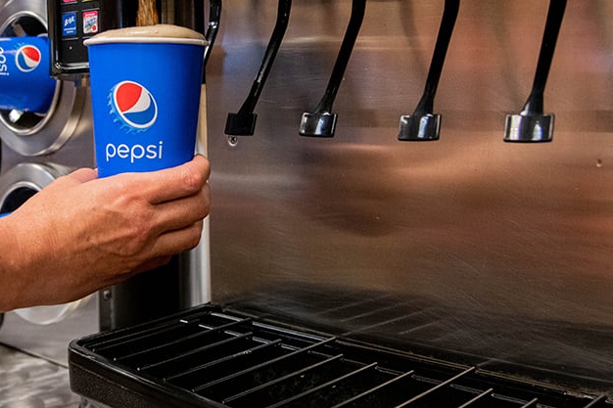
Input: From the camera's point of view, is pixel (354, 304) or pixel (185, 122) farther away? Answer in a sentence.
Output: It's pixel (354, 304).
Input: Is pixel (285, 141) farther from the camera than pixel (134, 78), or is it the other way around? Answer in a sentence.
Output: Pixel (285, 141) is more distant.
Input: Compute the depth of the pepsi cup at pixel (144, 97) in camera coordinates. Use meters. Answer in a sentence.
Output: It's 0.860 m away.
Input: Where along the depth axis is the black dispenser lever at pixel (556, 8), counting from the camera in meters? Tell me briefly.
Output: About 0.838 m from the camera.
